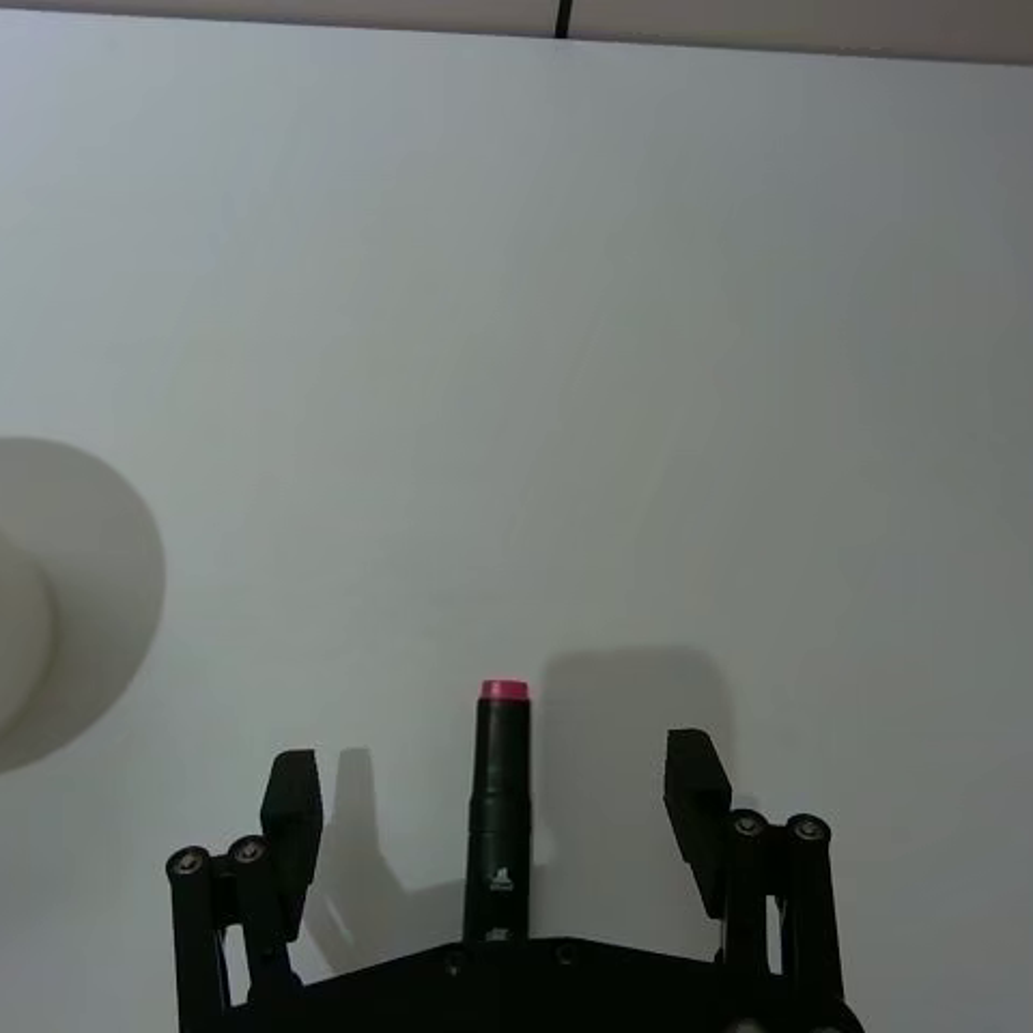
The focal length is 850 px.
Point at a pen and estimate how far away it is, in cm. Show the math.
Position in the image: (500, 801)
Edges: (469, 810), (532, 813)
Size in pixels = √((532 − 469)² + (813 − 810)²) = 63 px
Physical size ≈ 1.5 cm
Distance = focal length × physical size ÷ size in pixels = 850 × 1.5 ÷ 63 = 20.2 cm
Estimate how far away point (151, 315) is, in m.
0.253
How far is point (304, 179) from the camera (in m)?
0.271
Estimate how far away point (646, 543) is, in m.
0.243
